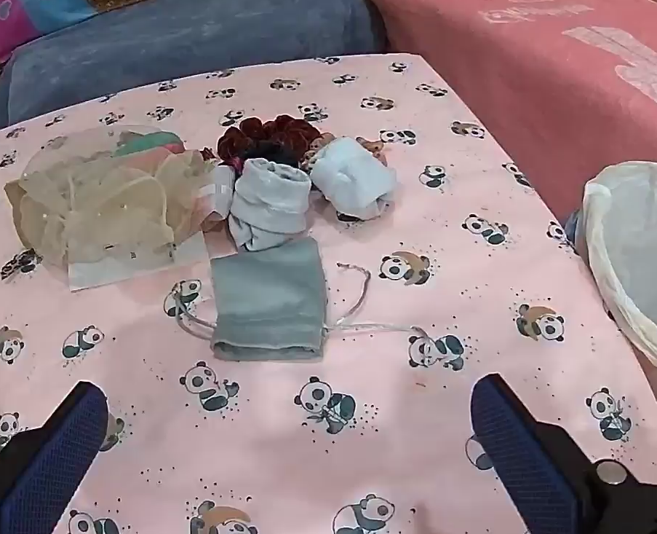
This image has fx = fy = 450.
- distance camera to the spot at (626, 180): 0.352 m
- range the spot at (233, 13) to the spot at (191, 355): 0.733 m
- Euclidean distance the spot at (188, 141) to the spot at (516, 40): 0.452 m
